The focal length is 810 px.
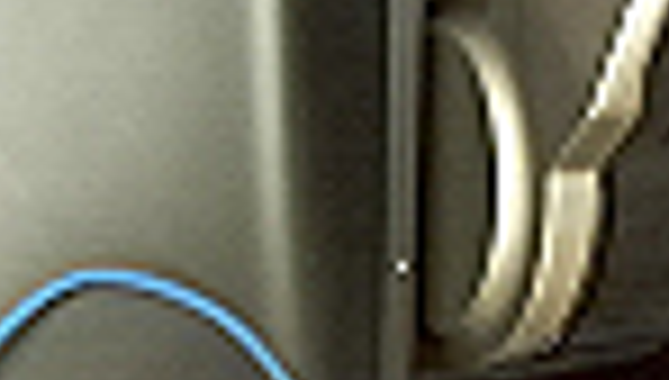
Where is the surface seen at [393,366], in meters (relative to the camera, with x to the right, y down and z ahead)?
(0.020, 0.061, 0.278)

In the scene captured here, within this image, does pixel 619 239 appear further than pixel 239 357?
No

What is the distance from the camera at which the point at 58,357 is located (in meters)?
0.274

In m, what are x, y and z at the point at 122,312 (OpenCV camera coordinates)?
(-0.070, 0.042, 0.281)

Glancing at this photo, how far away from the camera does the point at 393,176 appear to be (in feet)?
0.884

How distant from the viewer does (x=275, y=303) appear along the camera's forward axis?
0.298m

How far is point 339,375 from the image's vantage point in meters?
0.295

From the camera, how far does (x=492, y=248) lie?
243mm

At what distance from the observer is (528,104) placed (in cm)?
23.8

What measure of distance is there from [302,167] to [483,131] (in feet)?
0.251

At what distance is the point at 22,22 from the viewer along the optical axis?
0.277 metres

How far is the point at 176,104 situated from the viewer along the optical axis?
29.0 centimetres

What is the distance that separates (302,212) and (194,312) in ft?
0.169

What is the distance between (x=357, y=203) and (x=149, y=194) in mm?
70

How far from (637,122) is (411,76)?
0.076 metres

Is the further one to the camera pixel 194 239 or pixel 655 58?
pixel 194 239

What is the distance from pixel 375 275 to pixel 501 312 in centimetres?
4.9

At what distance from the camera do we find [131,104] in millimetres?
286

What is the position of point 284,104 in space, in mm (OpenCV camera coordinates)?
(-17, -30, 298)

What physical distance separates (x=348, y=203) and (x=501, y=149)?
6.5 centimetres
